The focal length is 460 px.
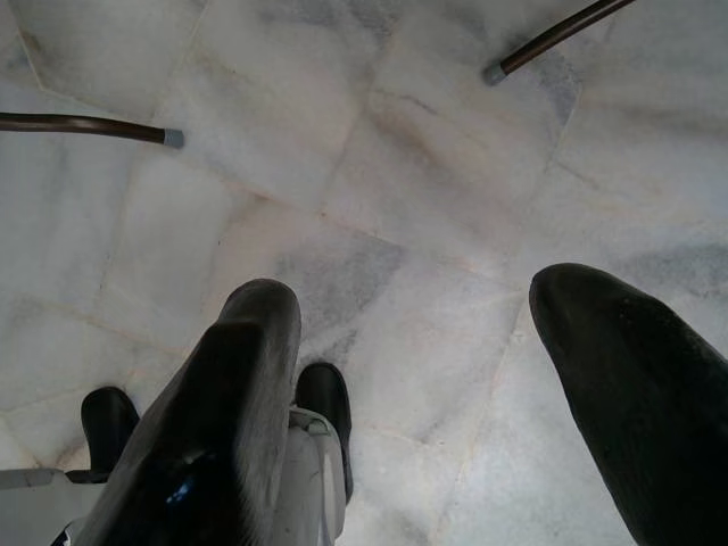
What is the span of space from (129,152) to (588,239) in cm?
67.8

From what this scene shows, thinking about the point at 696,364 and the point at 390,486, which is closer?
the point at 696,364

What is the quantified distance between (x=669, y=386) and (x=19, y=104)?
0.862 metres

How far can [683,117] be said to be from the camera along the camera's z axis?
0.670m

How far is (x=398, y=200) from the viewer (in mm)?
660

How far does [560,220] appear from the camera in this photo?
65.9 cm

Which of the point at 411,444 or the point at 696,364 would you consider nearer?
the point at 696,364

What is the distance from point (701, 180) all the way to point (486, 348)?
0.399 m

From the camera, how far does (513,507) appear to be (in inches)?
24.72

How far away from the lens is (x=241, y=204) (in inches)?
26.04

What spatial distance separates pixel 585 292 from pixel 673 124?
74.5cm

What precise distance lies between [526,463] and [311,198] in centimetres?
47.8

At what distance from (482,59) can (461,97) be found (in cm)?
6.5

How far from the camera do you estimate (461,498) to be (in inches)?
24.76

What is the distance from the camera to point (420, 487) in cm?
63.0

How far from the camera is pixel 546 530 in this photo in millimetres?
626

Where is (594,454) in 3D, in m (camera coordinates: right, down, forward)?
(0.040, 0.033, 0.080)

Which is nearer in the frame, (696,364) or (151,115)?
(696,364)

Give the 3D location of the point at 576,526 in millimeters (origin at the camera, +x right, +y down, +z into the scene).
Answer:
(289, 358, 626)

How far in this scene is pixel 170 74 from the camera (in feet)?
2.221

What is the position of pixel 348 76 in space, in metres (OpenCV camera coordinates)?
(-0.025, -0.277, 0.674)
